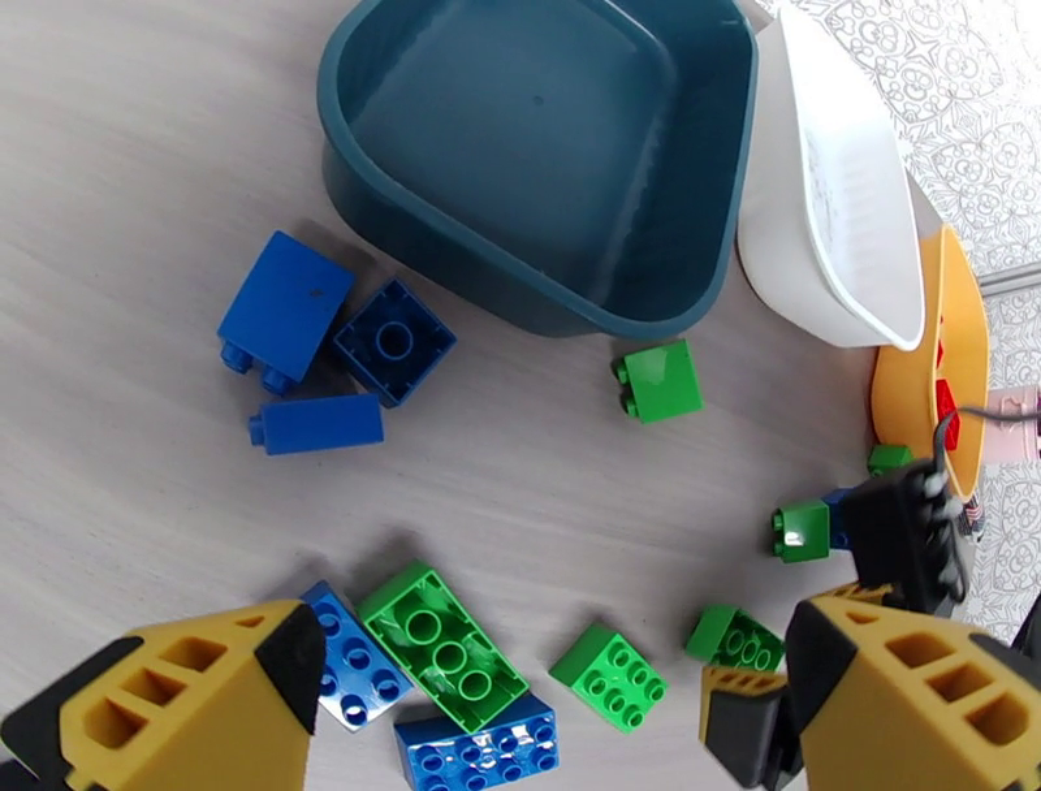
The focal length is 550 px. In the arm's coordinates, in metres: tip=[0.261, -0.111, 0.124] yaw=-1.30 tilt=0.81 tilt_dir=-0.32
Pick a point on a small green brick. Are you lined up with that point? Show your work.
Small green brick: at (659, 377)
Spot straight below the gripper: (378, 563)
Gap right in the image ≈ 0.117 m
Gap up in the image ≈ 0.077 m
Image right, in the arm's axes = (cos(yaw), sin(yaw)) = (cos(-1.30), sin(-1.30)) = (0.267, -0.964)
Image up, in the arm's axes = (-sin(yaw), cos(yaw)) = (0.964, 0.267)
Move = gap right * image right + gap up * image up = 0.117 * (0.267, -0.964) + 0.077 * (0.964, 0.267) = (0.105, -0.092) m
New position = tip + move = (0.261, -0.111) + (0.105, -0.092) = (0.366, -0.203) m
Length of the move = sqrt(0.105^2 + (-0.092)^2) = 0.140 m
Lined up (within 0.02 m)? 0.140 >= 0.02, so no
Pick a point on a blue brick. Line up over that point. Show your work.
Blue brick: at (280, 316)
Spot straight below the gripper: (378, 563)
Gap right in the image ≈ -0.042 m
Gap up in the image ≈ 0.079 m
Image right, in the arm's axes = (cos(yaw), sin(yaw)) = (cos(-1.30), sin(-1.30)) = (0.267, -0.964)
Image up, in the arm's axes = (-sin(yaw), cos(yaw)) = (0.964, 0.267)
Move = gap right * image right + gap up * image up = -0.042 * (0.267, -0.964) + 0.079 * (0.964, 0.267) = (0.065, 0.062) m
New position = tip + move = (0.261, -0.111) + (0.065, 0.062) = (0.326, -0.049) m
Length of the move = sqrt(0.065^2 + 0.062^2) = 0.090 m
Lined up to begin with (within 0.02 m)? 0.090 >= 0.02, so no
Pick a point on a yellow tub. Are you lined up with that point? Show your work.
Yellow tub: at (905, 375)
Spot straight below the gripper: (378, 563)
Gap right in the image ≈ 0.355 m
Gap up in the image ≈ 0.098 m
Image right, in the arm's axes = (cos(yaw), sin(yaw)) = (cos(-1.30), sin(-1.30)) = (0.267, -0.964)
Image up, in the arm's axes = (-sin(yaw), cos(yaw)) = (0.964, 0.267)
Move = gap right * image right + gap up * image up = 0.355 * (0.267, -0.964) + 0.098 * (0.964, 0.267) = (0.189, -0.316) m
New position = tip + move = (0.261, -0.111) + (0.189, -0.316) = (0.450, -0.427) m
Length of the move = sqrt(0.189^2 + (-0.316)^2) = 0.368 m
Lined up (within 0.02 m)? 0.368 >= 0.02, so no
